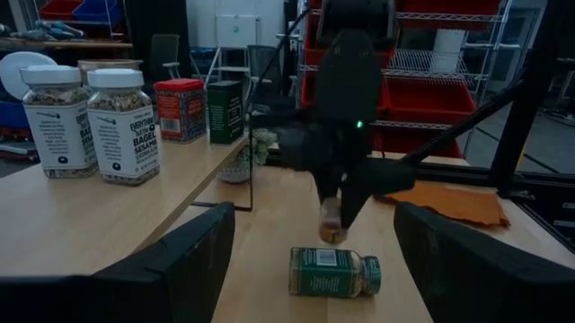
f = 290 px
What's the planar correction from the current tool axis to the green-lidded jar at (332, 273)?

39 millimeters to the right, then 176 millimeters down

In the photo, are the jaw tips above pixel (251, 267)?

yes

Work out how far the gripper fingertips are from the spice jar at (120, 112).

227 millimeters

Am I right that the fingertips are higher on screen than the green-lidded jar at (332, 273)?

yes

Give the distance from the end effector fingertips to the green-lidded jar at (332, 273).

251 millimeters

